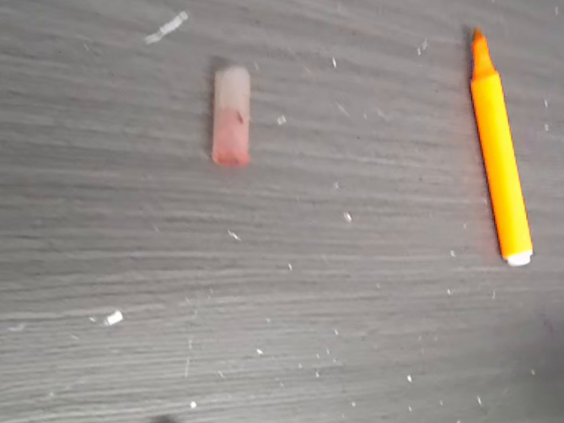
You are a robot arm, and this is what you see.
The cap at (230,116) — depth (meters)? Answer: 0.246 m
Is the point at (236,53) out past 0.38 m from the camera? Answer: no
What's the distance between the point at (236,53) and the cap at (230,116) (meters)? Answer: 0.036 m
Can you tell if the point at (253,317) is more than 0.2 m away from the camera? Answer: yes
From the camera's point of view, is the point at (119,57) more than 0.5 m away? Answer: no
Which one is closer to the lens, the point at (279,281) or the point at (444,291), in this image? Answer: the point at (279,281)
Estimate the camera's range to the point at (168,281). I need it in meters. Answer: 0.234 m
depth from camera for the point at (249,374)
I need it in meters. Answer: 0.244 m
